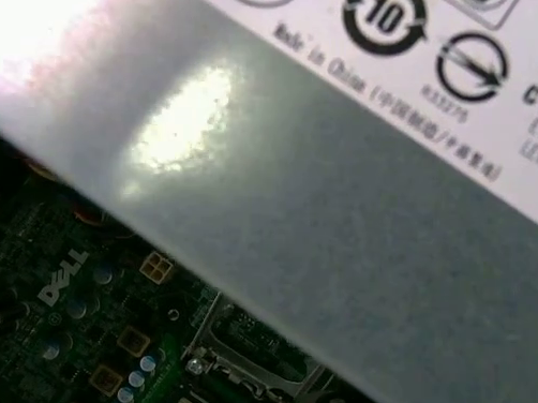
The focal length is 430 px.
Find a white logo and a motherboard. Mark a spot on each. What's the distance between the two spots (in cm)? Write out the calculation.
White logo: pixel (48, 295), depth ≈ 17.1 cm
Motherboard: pixel (116, 353), depth ≈ 17.0 cm
Difference in the image plane ≈ 3.7 cm
Depth difference = 17.1 - 17.0 = 0.1 cm
Straight-line distance = sqrt(difference in the image plane^2 + depth difference^2) = sqrt(3.7^2 + 0.1^2) = 3.7 cm
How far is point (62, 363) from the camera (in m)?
0.17
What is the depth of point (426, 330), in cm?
3.3
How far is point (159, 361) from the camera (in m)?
0.17
